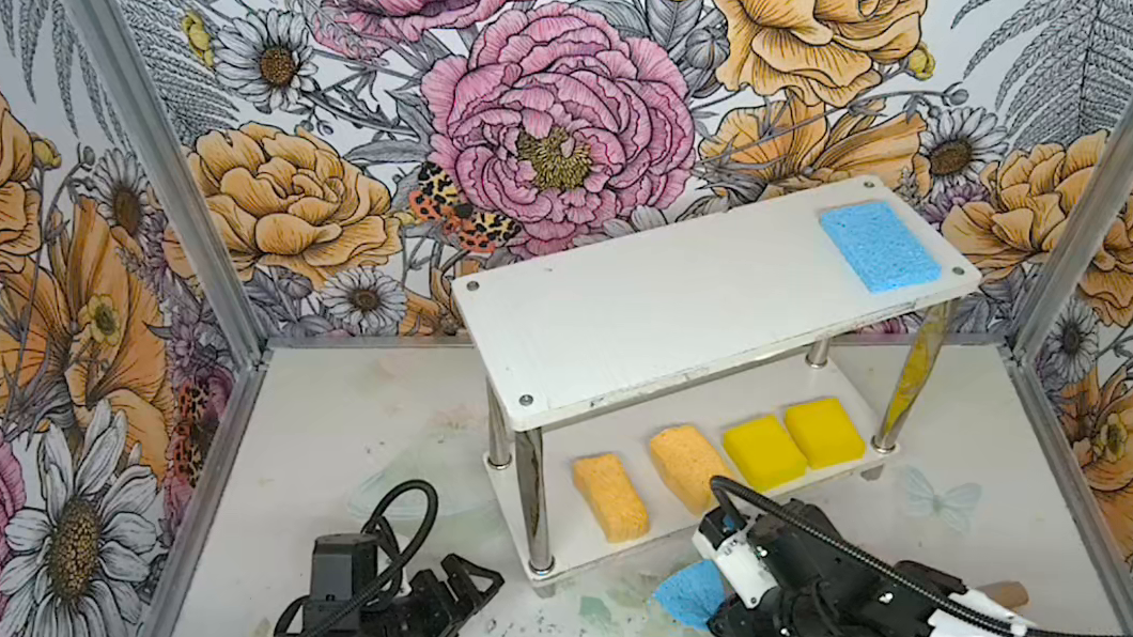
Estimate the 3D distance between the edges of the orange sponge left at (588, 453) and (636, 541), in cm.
12.3
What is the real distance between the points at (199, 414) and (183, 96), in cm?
41.9
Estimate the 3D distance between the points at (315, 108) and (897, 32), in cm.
70.0
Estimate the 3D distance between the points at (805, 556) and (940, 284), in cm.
34.7
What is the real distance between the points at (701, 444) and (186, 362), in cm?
70.9
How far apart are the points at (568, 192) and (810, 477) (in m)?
0.493
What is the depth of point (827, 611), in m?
0.663
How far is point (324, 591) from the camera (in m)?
0.723
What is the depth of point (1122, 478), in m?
1.060
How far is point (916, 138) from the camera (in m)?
1.036
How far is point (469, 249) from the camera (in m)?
1.162
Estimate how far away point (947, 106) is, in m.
1.002
